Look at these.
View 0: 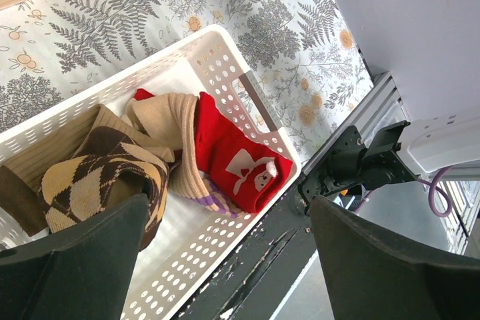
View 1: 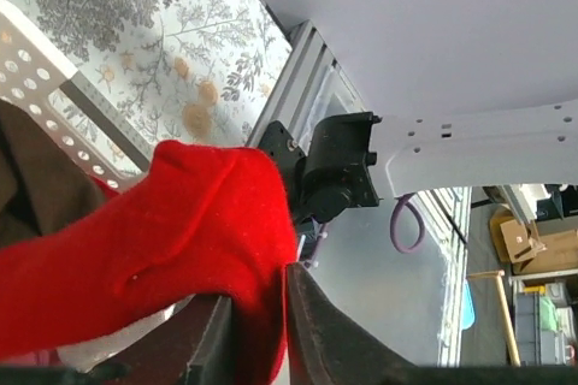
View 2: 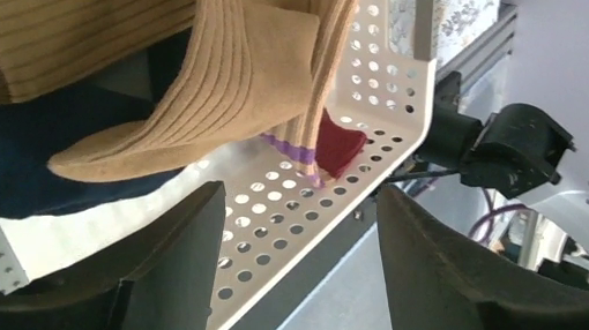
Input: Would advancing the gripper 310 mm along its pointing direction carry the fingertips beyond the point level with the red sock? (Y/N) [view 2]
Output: Y.
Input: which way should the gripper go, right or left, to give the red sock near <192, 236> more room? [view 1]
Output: Right.
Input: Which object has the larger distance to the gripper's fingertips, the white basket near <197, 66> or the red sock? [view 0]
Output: The white basket.
